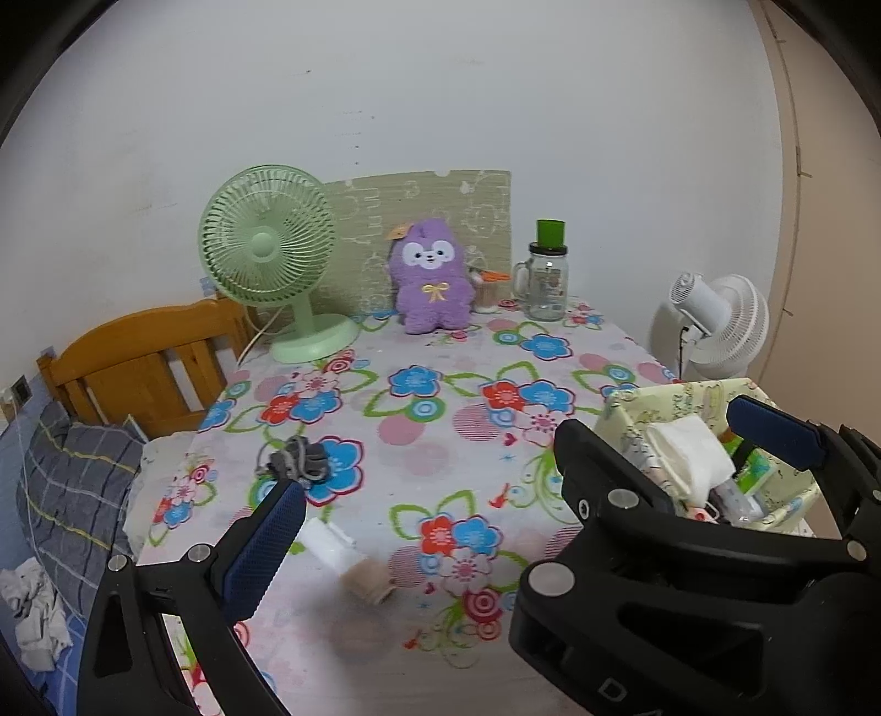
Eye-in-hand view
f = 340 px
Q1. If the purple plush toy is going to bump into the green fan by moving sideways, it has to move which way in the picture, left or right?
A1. left

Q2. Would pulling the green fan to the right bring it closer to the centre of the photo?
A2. yes

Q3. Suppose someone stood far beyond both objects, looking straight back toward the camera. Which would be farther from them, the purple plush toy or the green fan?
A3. the green fan

